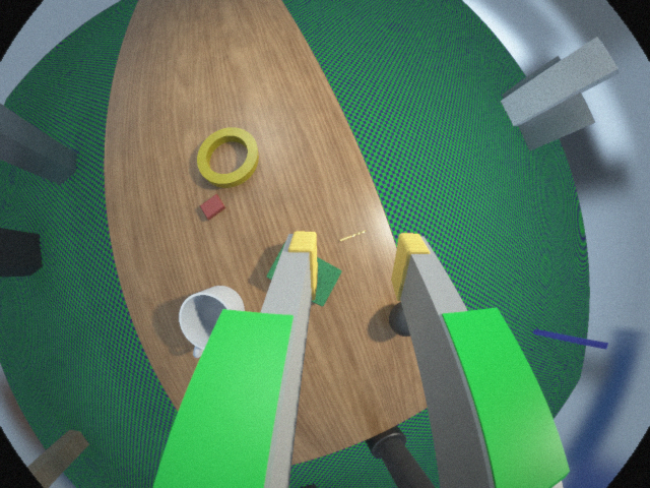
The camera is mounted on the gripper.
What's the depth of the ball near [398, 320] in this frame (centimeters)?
36.2 cm

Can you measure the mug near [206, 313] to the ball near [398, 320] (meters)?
0.328 m

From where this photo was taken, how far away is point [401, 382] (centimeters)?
41.1 cm

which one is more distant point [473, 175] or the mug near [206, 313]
point [473, 175]

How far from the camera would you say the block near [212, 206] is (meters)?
0.355 m

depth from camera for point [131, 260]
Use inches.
13.0 in

